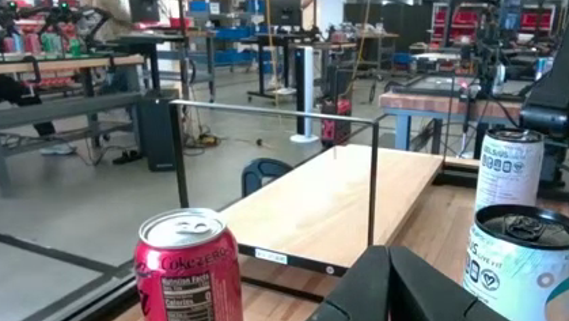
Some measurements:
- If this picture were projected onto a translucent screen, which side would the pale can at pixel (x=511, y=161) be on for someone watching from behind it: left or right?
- left
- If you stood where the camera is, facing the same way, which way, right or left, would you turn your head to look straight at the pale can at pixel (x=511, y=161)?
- right
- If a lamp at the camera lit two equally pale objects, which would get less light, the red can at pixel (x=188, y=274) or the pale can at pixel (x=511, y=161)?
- the pale can
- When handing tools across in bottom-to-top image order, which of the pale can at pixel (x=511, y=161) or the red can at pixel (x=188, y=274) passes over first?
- the red can
